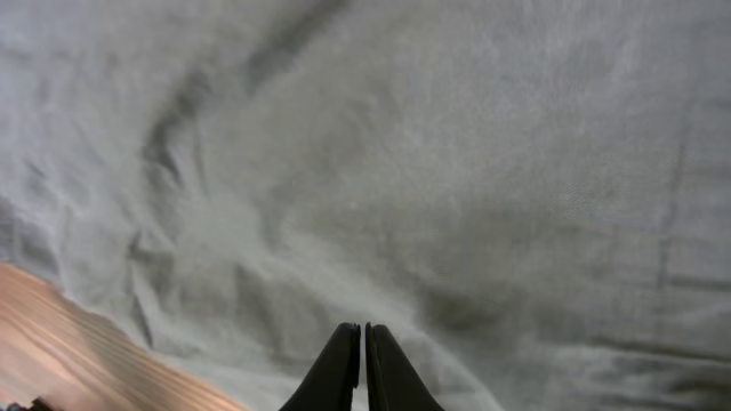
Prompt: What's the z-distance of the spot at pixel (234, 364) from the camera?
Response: 21.0 cm

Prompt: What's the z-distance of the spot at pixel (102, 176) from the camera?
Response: 21.3 cm

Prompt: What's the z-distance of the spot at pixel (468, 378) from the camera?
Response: 13.6 cm

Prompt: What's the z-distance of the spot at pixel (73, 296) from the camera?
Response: 28.4 cm

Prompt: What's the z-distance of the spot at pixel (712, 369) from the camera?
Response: 9.8 cm

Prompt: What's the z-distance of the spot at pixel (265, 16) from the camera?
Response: 12.8 cm

